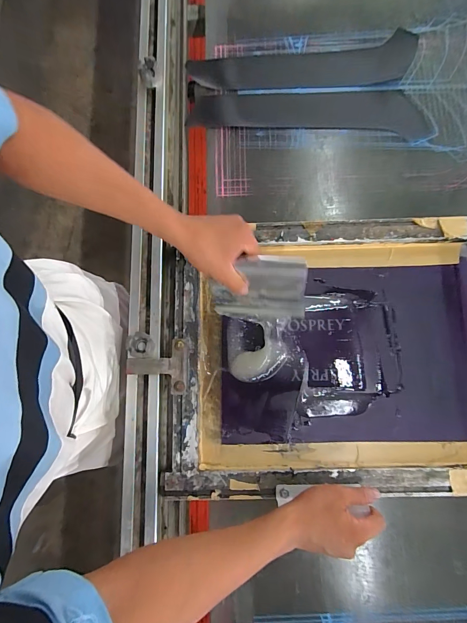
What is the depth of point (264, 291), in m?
0.46
